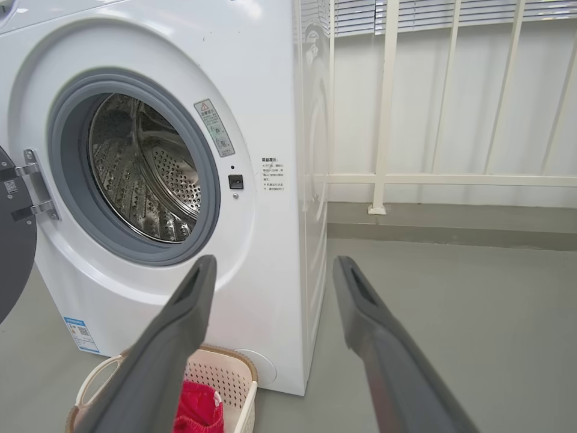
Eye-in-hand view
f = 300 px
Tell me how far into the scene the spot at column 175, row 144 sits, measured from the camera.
33.9 in
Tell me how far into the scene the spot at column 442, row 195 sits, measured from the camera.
58.2 in
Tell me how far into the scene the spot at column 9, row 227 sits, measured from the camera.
19.3 in
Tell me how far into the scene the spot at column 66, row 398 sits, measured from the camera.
24.2 in
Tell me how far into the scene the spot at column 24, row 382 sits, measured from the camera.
25.8 in
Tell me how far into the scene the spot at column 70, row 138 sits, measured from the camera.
20.7 in
